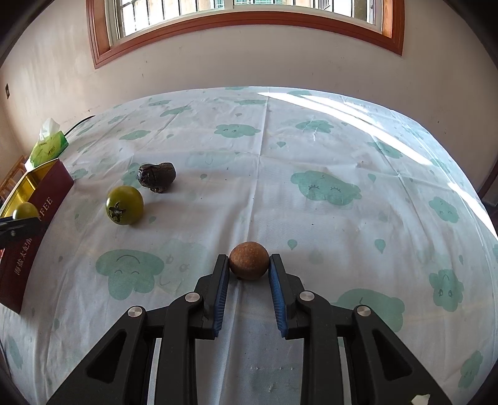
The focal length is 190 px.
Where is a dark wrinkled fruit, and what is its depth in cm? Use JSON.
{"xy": [156, 178], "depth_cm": 15.8}
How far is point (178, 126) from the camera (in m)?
0.278
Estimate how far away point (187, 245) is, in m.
0.140
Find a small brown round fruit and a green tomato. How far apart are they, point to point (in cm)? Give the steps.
Small brown round fruit: pixel (249, 259), depth ~ 10.7 cm
Green tomato: pixel (125, 201), depth ~ 13.6 cm
Offset across the image ~ 10.9 cm
Depth offset = 13.6 - 10.7 = 2.9 cm
Distance = sqrt(offset across the image**2 + depth offset**2) = sqrt(10.9**2 + 2.9**2) = 11.3 cm
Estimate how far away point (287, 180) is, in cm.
18.1
